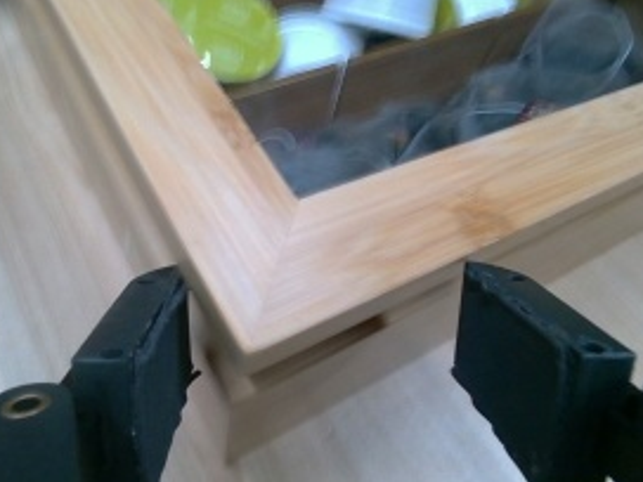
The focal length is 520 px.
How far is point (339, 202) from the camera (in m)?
0.10
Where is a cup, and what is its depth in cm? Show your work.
Location: (384, 5)
Opposite edges: (325, 8), (436, 8)
Size in pixels = 436 − 325 = 111 px
Real size ≈ 4.3 cm
Depth = focal length × real size / size in pixels = 520 × 4.3 / 111 = 20.1 cm
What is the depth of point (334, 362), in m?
0.12
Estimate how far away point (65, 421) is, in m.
0.06
